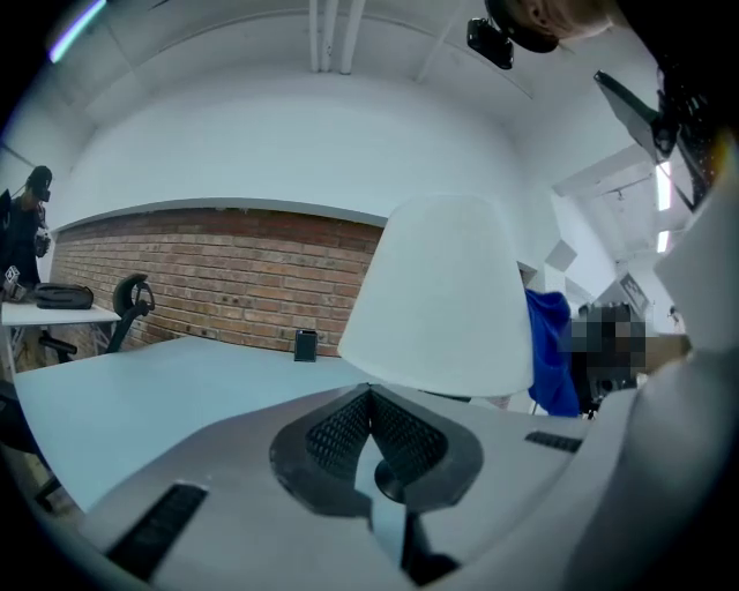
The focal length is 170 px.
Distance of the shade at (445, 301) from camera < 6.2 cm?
No

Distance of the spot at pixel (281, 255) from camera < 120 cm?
Yes

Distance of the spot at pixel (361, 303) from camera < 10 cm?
No

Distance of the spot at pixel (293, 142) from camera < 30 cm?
No

